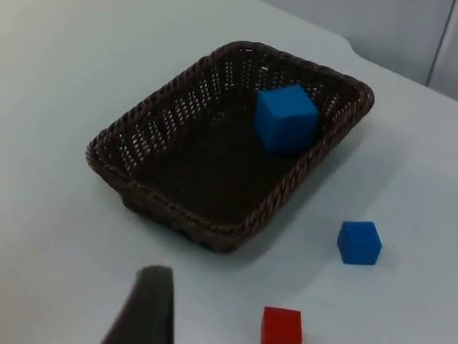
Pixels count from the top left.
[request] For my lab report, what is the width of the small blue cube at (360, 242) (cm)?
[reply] I'd estimate 4.0 centimeters.
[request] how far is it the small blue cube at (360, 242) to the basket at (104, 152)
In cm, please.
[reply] I'd say 25.4 centimeters.
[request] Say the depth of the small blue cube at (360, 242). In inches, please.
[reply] It's 21.4 inches away.
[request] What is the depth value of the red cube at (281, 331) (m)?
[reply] Approximately 0.473 meters.
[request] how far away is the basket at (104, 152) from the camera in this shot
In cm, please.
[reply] Roughly 59.0 centimeters from the viewpoint.
